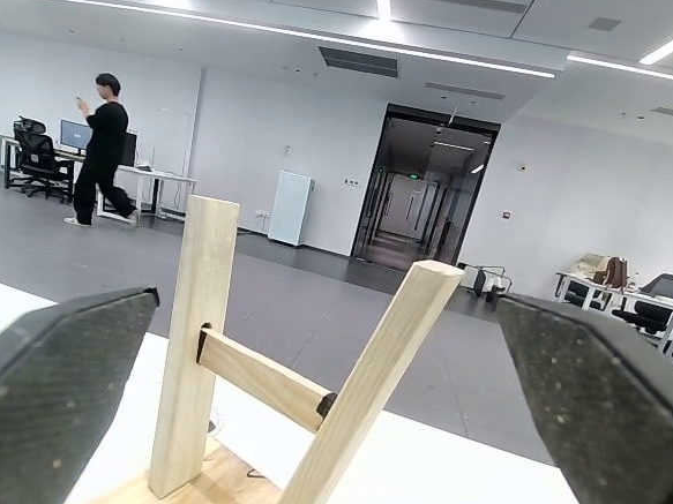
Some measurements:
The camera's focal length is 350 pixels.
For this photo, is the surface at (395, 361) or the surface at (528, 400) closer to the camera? The surface at (528, 400)
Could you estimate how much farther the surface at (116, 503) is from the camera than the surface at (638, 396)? 185 mm
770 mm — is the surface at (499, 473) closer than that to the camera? Yes
